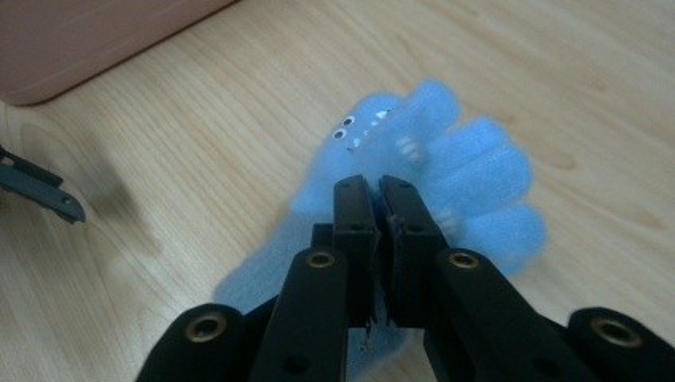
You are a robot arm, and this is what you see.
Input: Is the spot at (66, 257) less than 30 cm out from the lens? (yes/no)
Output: Yes.
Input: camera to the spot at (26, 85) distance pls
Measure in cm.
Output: 20.7 cm.
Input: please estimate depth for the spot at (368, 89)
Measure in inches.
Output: 8.8 in.
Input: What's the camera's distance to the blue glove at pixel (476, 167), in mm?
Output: 172 mm.
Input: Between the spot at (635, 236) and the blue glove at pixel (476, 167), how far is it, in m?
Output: 0.092 m.
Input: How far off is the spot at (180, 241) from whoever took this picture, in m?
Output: 0.182 m.
